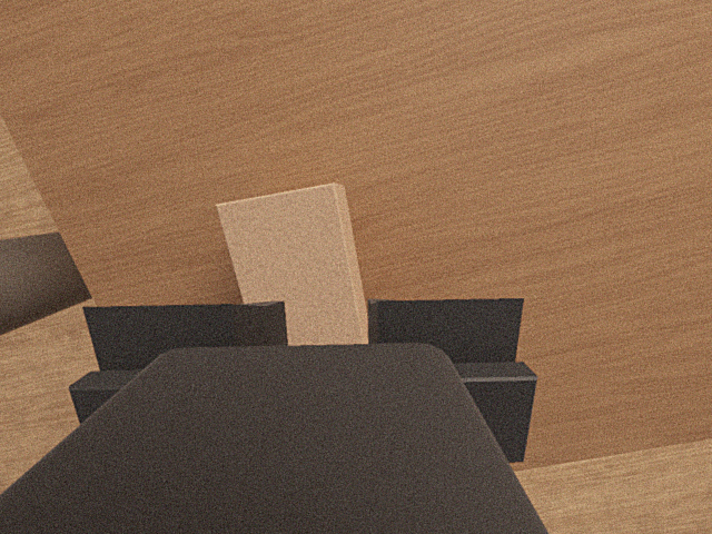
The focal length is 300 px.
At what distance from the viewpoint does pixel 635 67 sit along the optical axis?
0.190 meters

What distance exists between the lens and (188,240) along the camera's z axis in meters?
0.226

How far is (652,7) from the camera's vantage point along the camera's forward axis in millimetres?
182

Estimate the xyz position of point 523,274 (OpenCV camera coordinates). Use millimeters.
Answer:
(128, 6, 226)

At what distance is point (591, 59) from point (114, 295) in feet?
1.256

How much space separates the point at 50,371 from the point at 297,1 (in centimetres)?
177.5

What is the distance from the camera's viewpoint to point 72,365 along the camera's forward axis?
49.39 inches

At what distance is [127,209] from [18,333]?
1612mm

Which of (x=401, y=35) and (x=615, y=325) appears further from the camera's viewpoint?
(x=615, y=325)

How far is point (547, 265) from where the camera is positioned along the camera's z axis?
8.83 inches

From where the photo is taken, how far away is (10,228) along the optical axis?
110.8cm

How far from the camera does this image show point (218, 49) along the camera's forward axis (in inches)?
7.58

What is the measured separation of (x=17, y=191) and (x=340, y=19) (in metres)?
1.513

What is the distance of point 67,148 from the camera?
0.690ft

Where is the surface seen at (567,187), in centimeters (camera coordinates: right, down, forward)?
(15.0, -5.6, 21.0)

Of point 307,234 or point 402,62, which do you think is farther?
point 402,62

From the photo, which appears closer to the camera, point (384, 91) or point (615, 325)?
point (384, 91)
